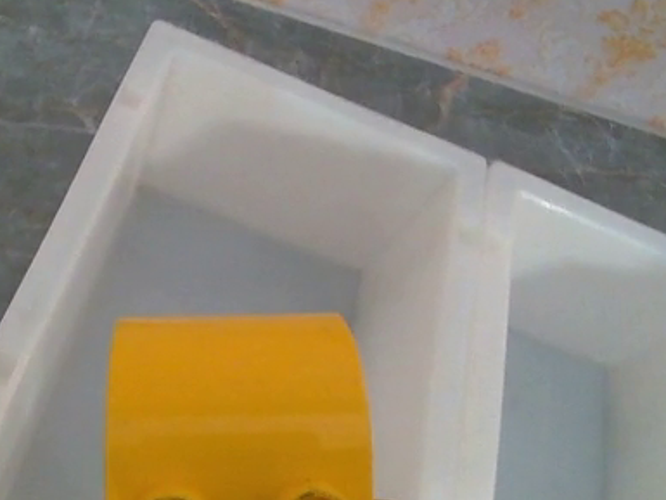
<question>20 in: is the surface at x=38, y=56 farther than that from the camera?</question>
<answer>No.</answer>
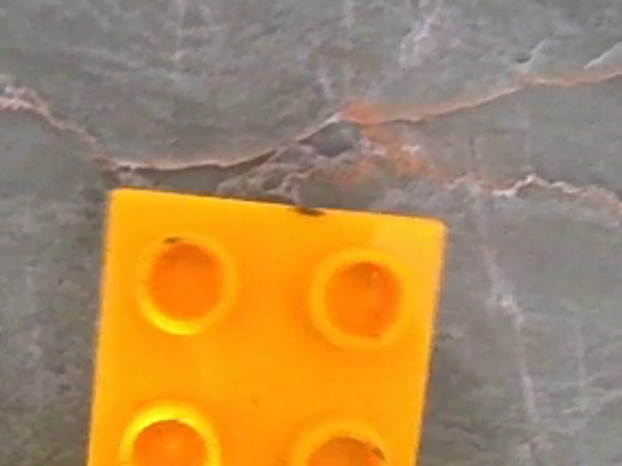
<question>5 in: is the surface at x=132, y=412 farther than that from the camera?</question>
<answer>No.</answer>
